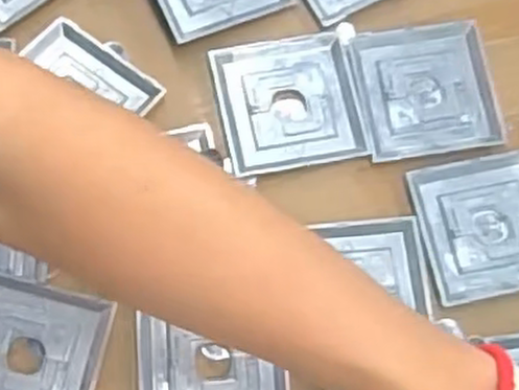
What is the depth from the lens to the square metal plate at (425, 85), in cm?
50.8
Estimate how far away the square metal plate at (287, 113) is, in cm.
50.5
